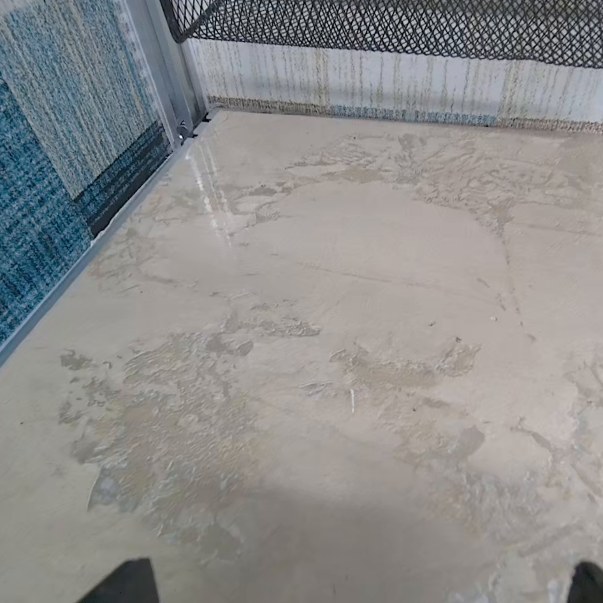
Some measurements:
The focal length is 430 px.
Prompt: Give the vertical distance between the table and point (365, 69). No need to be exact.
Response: 3 cm.

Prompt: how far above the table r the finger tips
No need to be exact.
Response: 7 cm.

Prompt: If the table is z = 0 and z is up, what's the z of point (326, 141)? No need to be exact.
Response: 0 cm.

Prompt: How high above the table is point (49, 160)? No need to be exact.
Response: 2 cm.

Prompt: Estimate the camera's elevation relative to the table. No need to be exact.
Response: 18 cm.

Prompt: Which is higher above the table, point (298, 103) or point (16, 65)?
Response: Point (16, 65).

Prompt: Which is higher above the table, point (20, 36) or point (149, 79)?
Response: Point (20, 36).

